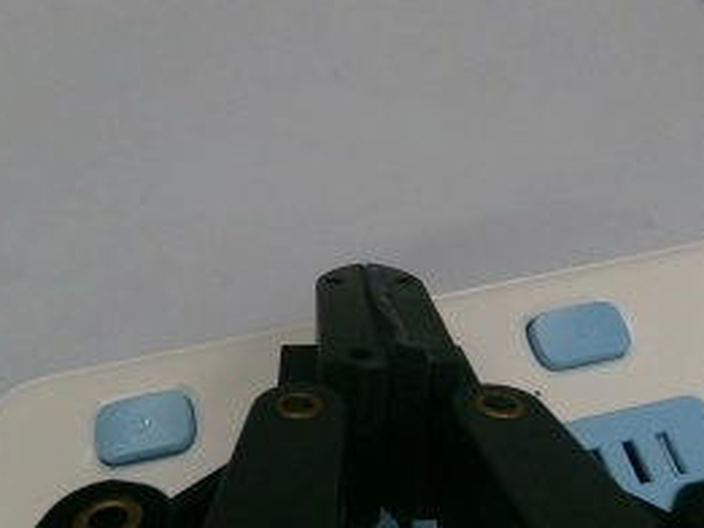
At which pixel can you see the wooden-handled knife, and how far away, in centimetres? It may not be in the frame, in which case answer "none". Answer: none
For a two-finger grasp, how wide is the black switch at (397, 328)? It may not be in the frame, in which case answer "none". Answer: none
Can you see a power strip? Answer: Yep
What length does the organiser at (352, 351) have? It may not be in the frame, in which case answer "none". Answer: none
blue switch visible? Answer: Yep
